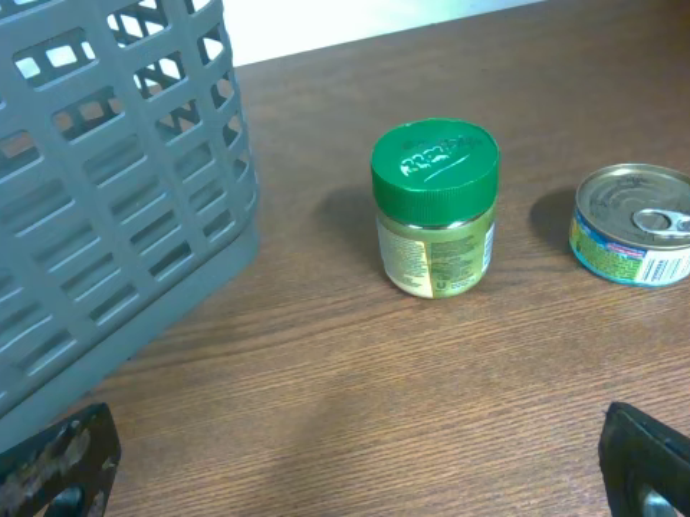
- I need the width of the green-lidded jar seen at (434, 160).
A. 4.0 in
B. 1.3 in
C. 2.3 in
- C
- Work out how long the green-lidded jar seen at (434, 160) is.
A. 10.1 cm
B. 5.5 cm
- A
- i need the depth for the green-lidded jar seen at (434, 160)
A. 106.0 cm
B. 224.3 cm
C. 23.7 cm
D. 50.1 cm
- C
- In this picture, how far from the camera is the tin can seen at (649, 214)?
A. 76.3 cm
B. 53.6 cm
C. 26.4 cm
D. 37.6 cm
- C
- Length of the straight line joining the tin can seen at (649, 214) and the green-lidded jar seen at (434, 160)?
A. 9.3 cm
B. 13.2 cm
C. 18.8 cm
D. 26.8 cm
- B
